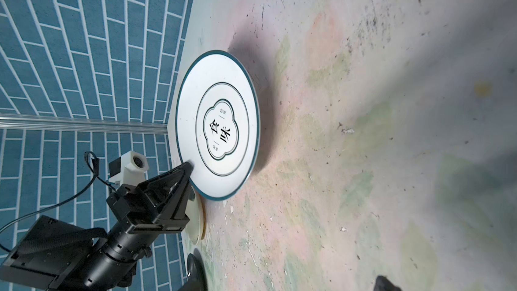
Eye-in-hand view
[request] Suppose you drive the end effector forward by 30 centimetres. Would you still come up short of the white plate @ (x=218, y=124)?
[reply] No
[request] Q: in the tool frame, how should the end effector translate to align with the white plate @ (x=218, y=124)?
[reply] 8.3 centimetres left / 1.4 centimetres up
